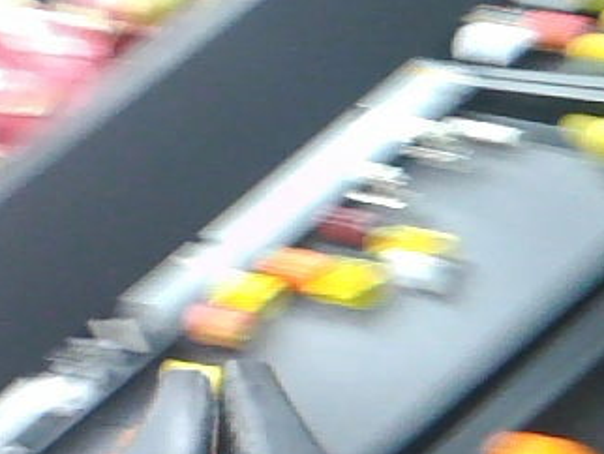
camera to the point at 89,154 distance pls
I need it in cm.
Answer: 50.7 centimeters
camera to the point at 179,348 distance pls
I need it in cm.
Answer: 152.1 centimeters
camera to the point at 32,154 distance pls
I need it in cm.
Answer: 50.3 centimeters
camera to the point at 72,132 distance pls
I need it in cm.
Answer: 50.4 centimeters
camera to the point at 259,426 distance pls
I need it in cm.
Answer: 9.8 centimeters
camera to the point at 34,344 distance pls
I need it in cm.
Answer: 51.7 centimeters
